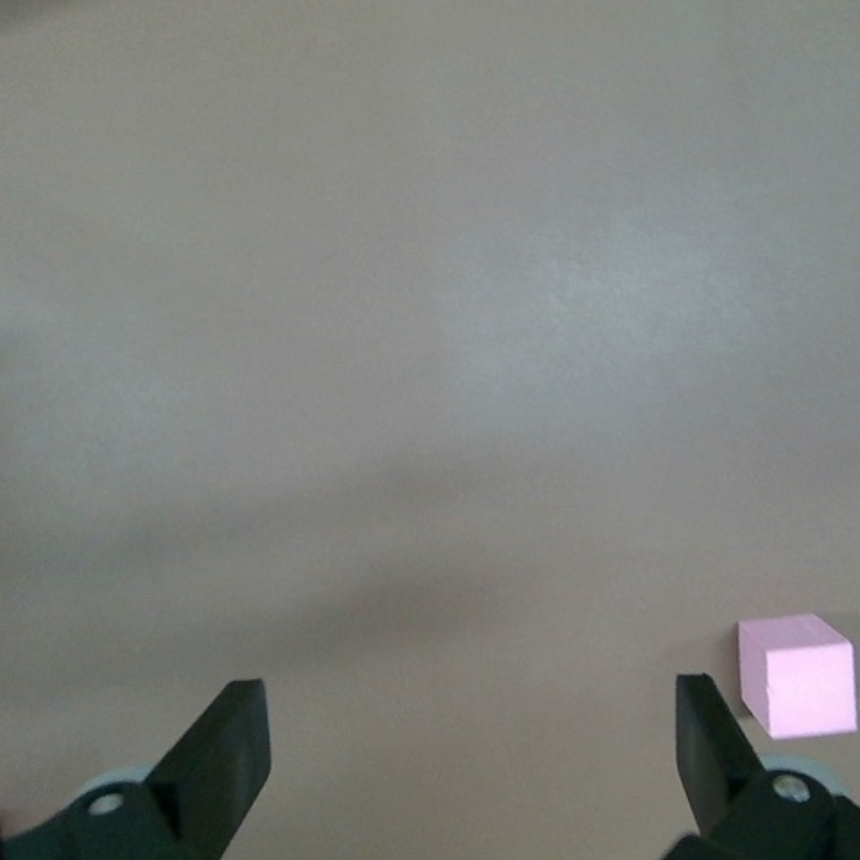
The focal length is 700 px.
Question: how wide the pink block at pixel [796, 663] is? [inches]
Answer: approx. 3.1 inches

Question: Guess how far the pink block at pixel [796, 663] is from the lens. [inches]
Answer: approx. 18.4 inches

